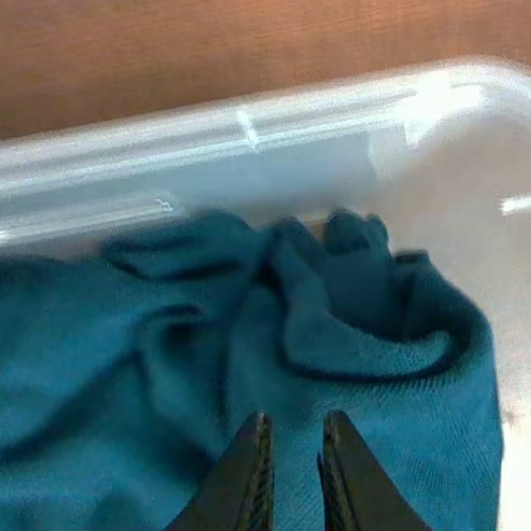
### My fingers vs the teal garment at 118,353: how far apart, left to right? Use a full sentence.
Measured sideways from the fingers, the position of the teal garment at 118,353 is 7.1 centimetres left.

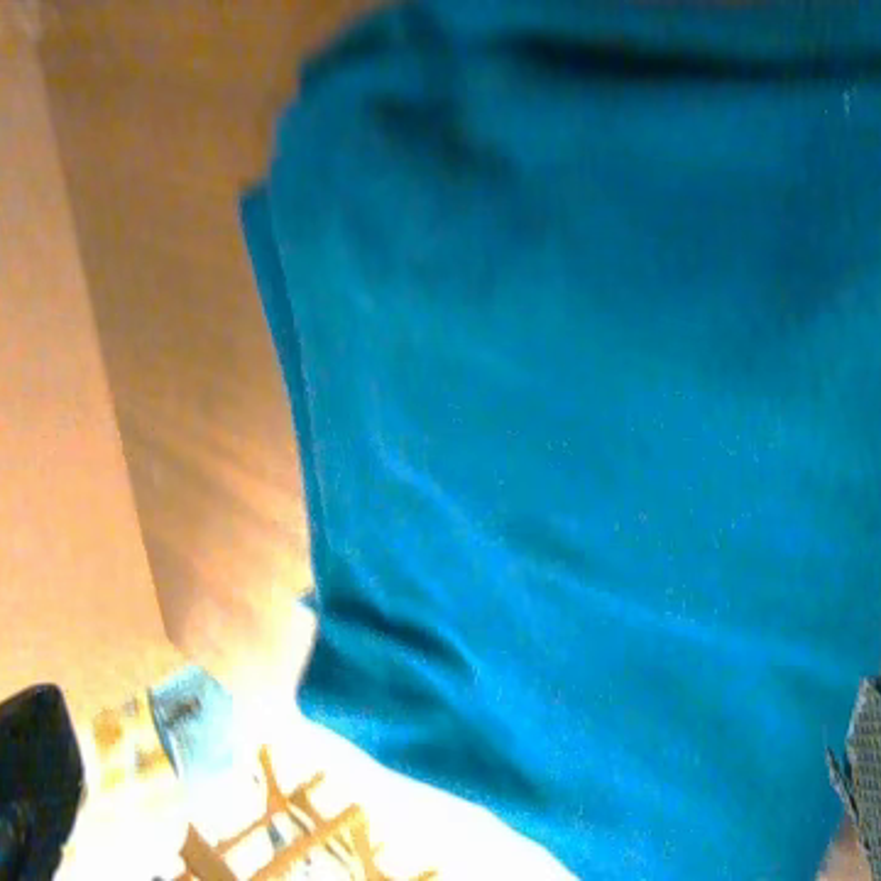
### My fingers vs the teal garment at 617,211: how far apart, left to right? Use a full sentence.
Measured sideways from the fingers, the position of the teal garment at 617,211 is 2.8 centimetres right.

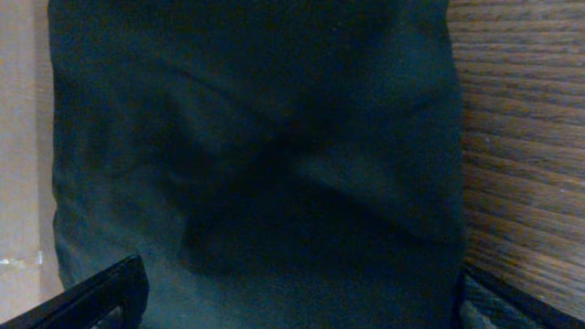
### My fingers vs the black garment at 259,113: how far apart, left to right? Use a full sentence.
Measured sideways from the fingers, the position of the black garment at 259,113 is 1.3 centimetres left.

